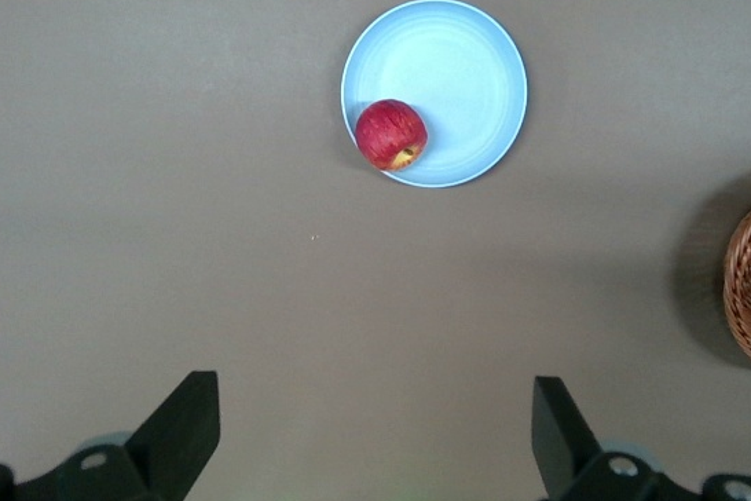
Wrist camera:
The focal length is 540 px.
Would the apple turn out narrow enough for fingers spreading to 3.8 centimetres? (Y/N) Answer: N
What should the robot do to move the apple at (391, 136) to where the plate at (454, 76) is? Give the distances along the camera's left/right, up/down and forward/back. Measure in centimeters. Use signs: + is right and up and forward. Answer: [6.8, 7.3, 5.0]
